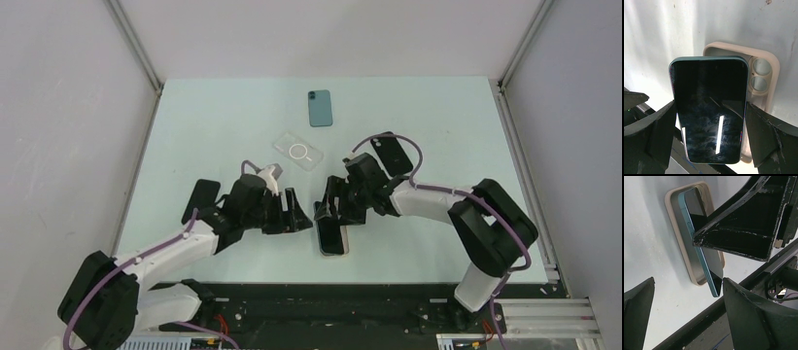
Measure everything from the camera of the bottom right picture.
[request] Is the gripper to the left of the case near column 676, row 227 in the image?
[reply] Nope.
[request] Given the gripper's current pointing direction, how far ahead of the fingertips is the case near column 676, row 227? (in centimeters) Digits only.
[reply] 9
